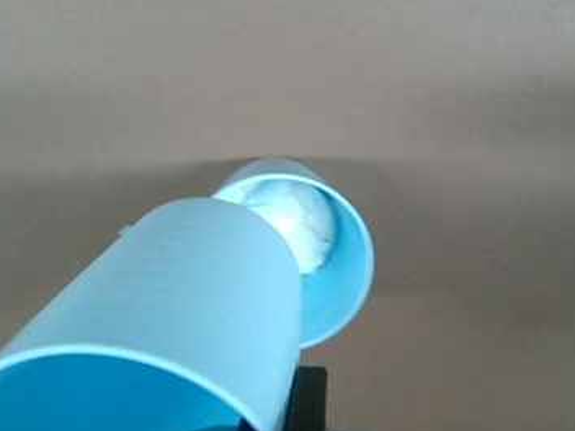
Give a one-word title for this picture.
Cups
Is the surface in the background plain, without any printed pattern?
Yes, it's plain.
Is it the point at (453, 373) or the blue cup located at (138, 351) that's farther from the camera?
point at (453, 373)
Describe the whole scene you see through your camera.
Two light-blue cups are seen from above against a plain brownish-grey surface. The nearer one is at the lower left and cut off by the edge of the view, while the one behind it has something whitish inside. A small dark piece shows at the bottom edge, below the cups.
